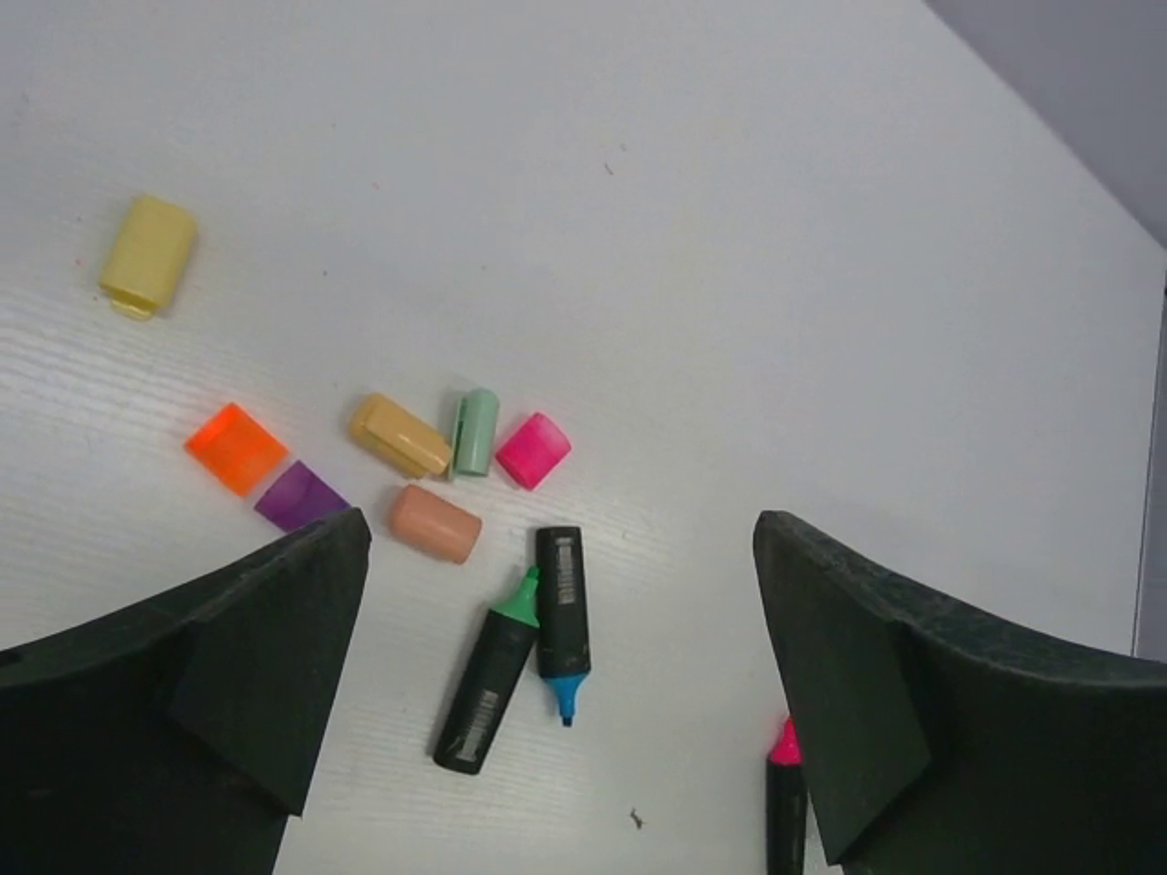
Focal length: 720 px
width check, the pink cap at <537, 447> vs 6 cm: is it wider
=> no
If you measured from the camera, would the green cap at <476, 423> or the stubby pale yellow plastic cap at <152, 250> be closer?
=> the stubby pale yellow plastic cap
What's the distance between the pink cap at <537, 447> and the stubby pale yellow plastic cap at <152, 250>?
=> 17.9 cm
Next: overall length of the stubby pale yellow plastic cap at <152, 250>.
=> 4.6 cm
